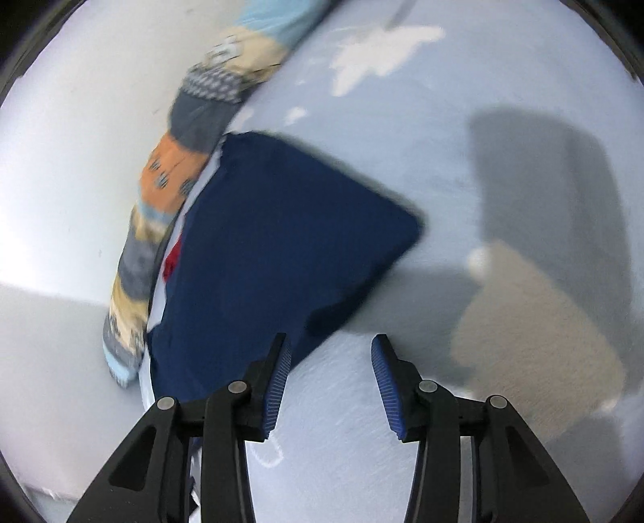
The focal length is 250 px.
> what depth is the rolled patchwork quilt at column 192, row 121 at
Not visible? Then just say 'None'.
36.1 centimeters
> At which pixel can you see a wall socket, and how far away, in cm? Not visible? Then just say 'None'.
None
